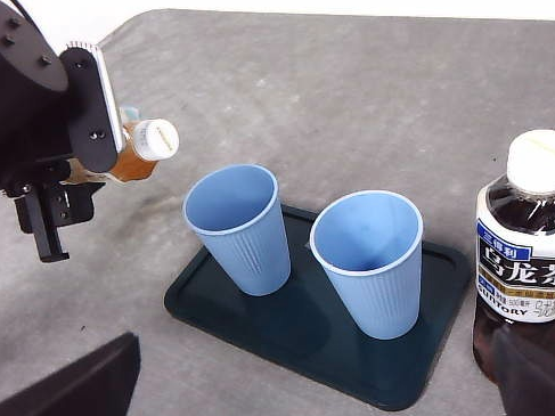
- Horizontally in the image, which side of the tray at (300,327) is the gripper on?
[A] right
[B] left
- A
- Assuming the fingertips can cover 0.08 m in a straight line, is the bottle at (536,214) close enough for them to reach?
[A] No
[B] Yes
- A
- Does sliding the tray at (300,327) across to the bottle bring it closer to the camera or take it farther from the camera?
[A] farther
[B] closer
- B
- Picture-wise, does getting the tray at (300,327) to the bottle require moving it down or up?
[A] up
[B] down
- A
